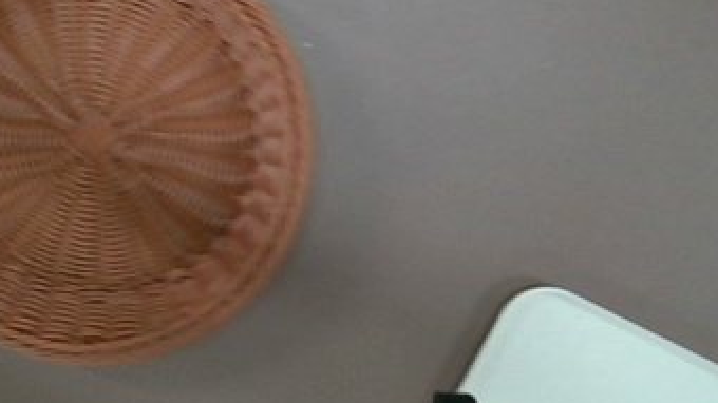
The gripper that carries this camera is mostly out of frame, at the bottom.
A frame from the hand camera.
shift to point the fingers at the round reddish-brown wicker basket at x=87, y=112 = 10.4cm left; 0.3cm up
